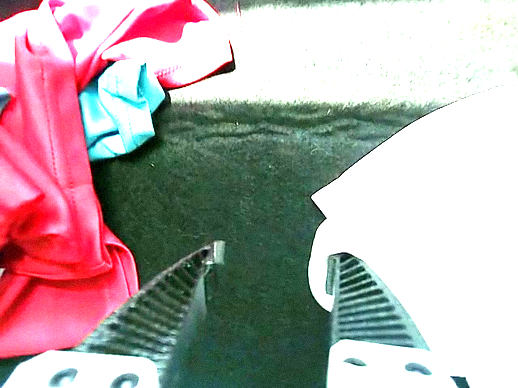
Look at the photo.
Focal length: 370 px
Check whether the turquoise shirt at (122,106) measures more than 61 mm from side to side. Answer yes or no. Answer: No.
